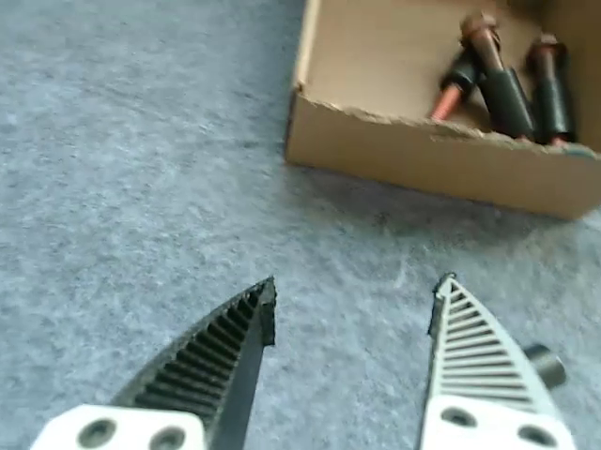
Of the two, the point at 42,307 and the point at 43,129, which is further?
the point at 43,129

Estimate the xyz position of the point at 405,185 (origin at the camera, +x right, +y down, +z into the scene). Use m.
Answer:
(0.050, -0.019, 0.205)

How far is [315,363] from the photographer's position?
0.552 feet

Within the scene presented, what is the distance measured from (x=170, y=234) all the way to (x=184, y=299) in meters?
0.029

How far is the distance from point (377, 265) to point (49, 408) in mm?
137

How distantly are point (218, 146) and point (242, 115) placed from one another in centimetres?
2.2

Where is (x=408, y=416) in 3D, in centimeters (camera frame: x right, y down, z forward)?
(4.1, 7.4, 16.4)

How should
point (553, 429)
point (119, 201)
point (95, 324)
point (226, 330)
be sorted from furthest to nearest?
point (119, 201) → point (95, 324) → point (226, 330) → point (553, 429)

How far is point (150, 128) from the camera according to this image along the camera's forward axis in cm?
20.3

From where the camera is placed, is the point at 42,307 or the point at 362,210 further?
the point at 362,210

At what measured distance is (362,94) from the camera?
22.3cm

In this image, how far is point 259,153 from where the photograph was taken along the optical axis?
0.670 feet

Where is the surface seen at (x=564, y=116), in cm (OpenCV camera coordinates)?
(13.2, -5.4, 21.3)

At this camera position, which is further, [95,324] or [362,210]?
[362,210]

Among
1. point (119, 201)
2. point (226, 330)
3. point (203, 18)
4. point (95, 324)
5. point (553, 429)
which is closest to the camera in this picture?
point (553, 429)

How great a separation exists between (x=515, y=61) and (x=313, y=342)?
0.198m

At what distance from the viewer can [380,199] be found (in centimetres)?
20.1

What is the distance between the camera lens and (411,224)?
198 mm

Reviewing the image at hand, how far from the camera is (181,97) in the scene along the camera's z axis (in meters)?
0.213

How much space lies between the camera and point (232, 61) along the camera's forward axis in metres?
0.225

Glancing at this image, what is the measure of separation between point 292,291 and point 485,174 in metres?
0.098

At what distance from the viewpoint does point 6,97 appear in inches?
7.94

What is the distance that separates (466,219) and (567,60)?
4.53 inches
